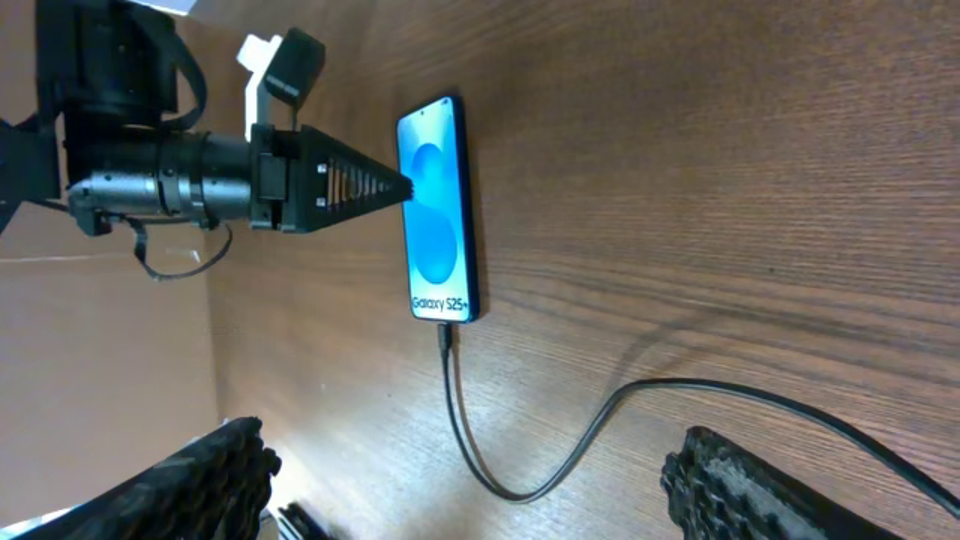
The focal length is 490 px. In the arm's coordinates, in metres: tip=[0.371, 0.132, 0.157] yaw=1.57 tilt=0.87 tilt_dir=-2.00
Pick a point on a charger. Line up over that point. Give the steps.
Charger: pixel (446, 341)
Going straight down, the gripper lands at: (764, 324)
Offset right in the image ≈ -0.214 m
Offset up in the image ≈ -0.048 m
Image right, in the arm's axes = (cos(yaw), sin(yaw)) = (cos(1.57), sin(1.57)) = (0.001, 1.000)
Image up, in the arm's axes = (-sin(yaw), cos(yaw)) = (-1.000, 0.001)
Move = offset right × image right + offset up × image up = -0.214 × (0.001, 1.000) + (-0.048) × (-1.000, 0.001) = (0.048, -0.214) m
New position = tip + move = (0.371, 0.132) + (0.048, -0.214) = (0.419, -0.082) m
Length of the move = √(0.048² + (-0.214)²) = 0.219 m
Already lined up (within 0.02 m)? 0.219 ≥ 0.02, so no
